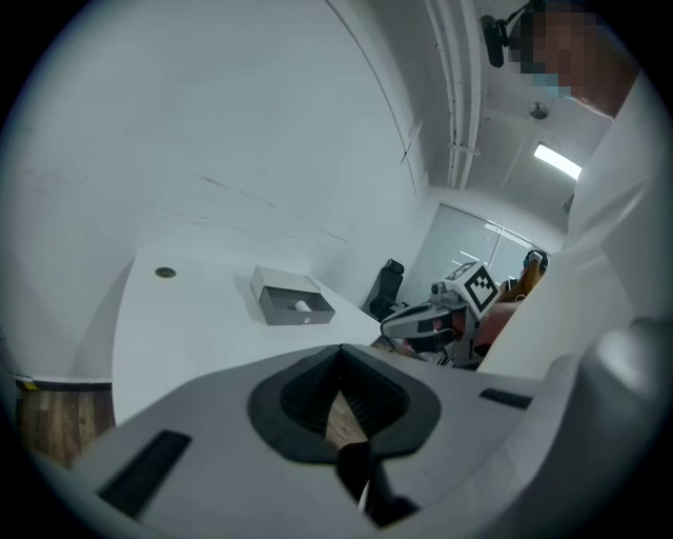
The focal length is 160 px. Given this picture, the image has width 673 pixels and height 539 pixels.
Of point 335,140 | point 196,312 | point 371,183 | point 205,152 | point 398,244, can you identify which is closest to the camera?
point 196,312

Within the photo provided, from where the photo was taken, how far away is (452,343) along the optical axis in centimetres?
20.4

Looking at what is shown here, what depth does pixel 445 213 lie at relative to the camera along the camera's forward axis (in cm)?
224.8

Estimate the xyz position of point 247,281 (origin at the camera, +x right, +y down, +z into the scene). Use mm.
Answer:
(-346, 48, 572)

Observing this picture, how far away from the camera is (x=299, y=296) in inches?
23.56

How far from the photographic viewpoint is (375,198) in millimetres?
1250

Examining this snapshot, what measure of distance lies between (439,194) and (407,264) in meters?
1.336

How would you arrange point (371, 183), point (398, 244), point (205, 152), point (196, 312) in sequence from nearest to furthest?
point (196, 312) < point (205, 152) < point (371, 183) < point (398, 244)

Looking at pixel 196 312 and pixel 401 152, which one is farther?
pixel 401 152

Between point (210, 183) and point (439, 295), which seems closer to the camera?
point (439, 295)

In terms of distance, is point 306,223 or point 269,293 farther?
point 306,223

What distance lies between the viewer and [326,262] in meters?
1.132

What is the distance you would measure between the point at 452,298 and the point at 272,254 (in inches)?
29.61

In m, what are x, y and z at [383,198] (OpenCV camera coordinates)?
(0.427, -0.645, 1.344)

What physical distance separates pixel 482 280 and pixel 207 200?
758mm

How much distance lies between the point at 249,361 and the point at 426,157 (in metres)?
2.662

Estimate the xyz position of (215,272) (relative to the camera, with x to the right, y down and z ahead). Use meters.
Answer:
(-0.448, 0.010, 0.505)

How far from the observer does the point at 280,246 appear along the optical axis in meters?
0.775

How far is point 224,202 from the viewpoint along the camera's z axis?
49.1 cm

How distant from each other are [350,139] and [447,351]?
105.2 cm

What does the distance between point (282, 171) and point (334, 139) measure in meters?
0.359

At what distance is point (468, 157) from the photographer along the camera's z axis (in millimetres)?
1411

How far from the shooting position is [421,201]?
229.6 centimetres
